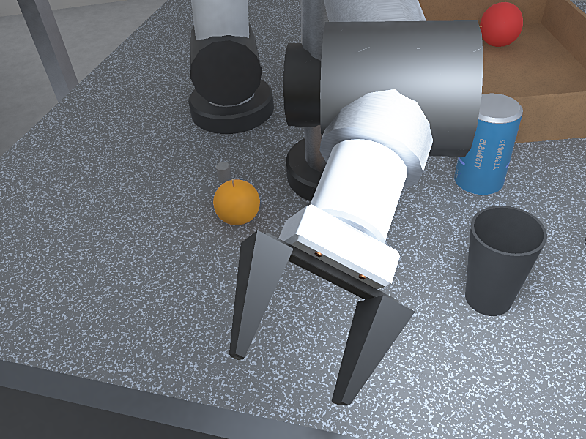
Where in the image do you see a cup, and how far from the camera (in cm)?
[498, 268], 52.5 cm

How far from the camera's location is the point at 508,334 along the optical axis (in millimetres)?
569

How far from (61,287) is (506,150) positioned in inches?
22.63

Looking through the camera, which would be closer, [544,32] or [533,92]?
[533,92]

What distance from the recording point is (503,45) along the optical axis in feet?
3.33

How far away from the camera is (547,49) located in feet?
3.33

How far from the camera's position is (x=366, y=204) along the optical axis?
14.04 inches

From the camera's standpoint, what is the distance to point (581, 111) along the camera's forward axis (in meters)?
0.78

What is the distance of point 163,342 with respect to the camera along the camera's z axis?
1.925 feet

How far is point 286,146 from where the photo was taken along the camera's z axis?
84.1 cm

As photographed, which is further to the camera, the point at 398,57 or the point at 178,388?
the point at 178,388

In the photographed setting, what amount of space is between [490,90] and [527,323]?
1.591 ft

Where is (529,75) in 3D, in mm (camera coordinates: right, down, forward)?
(414, -252, 948)

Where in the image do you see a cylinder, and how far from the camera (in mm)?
(223, 172), 767 mm

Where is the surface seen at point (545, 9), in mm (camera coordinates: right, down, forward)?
(502, -417, 1076)

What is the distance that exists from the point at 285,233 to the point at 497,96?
443mm

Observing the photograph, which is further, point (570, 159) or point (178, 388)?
point (570, 159)

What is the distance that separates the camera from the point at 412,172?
0.40 meters

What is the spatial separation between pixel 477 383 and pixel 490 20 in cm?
72.0
